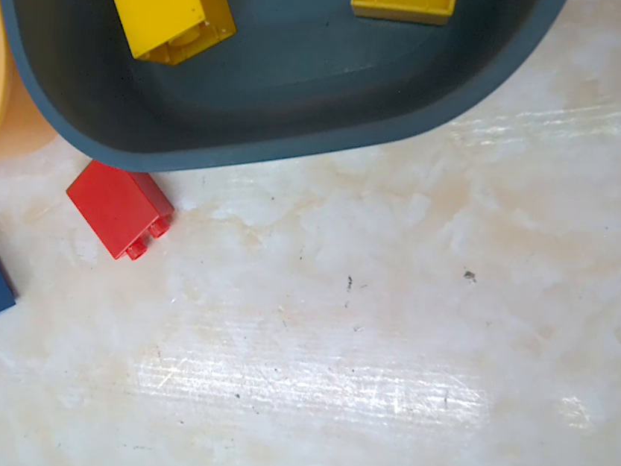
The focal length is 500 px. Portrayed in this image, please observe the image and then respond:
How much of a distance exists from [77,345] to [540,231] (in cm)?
21.7

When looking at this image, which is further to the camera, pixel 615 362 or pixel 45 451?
pixel 45 451

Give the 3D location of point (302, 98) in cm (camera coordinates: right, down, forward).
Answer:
(-0.5, -4.9, 19.9)

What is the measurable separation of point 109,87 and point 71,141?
0.138 ft

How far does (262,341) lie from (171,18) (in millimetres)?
132

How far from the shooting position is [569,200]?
196 mm

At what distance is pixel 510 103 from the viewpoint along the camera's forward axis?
193mm

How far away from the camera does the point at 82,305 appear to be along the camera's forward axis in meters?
0.242

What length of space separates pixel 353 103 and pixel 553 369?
0.121 m

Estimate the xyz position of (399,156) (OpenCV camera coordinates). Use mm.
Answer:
(32, -28, 203)

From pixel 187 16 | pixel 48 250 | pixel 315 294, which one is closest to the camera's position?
pixel 187 16

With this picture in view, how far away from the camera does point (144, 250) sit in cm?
22.2

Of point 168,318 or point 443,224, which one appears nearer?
point 443,224

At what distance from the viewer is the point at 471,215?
0.663 ft

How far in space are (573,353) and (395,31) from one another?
0.425 ft

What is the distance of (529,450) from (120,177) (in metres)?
0.197

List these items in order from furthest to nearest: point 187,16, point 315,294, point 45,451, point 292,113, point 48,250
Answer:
point 45,451, point 48,250, point 315,294, point 292,113, point 187,16

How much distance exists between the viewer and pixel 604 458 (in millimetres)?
210

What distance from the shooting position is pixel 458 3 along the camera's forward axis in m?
0.185

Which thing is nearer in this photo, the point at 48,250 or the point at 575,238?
the point at 575,238

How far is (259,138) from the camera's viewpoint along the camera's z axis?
14.8cm

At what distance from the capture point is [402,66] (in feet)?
0.631

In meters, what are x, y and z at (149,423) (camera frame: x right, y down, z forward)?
(-0.084, 0.092, 0.247)
